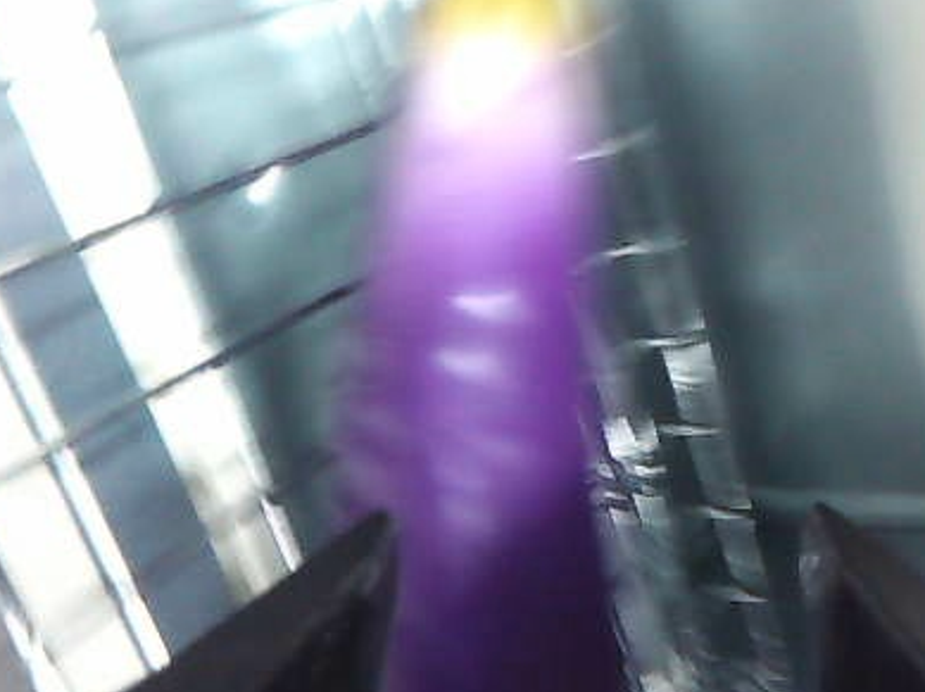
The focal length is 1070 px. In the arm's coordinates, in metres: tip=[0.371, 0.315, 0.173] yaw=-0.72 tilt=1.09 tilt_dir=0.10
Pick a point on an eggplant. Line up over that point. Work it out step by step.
Eggplant: at (486, 507)
Where the gripper would land: (412, 557)
Offset right in the image ≈ 0.006 m
Offset up in the image ≈ 0.007 m
Image right, in the arm's axes = (cos(yaw), sin(yaw)) = (cos(-0.72), sin(-0.72)) = (0.752, -0.659)
Image up, in the arm's axes = (-sin(yaw), cos(yaw)) = (0.659, 0.752)
Move = offset right · image right + offset up · image up = 0.006 · (0.752, -0.659) + 0.007 · (0.659, 0.752) = (0.009, 0.001) m
New position = tip + move = (0.371, 0.315) + (0.009, 0.001) = (0.380, 0.316) m
Length of the move = √(0.009² + 0.001²) = 0.009 m
Lined up before moving (within 0.02 m)? 0.009 < 0.02, so yes
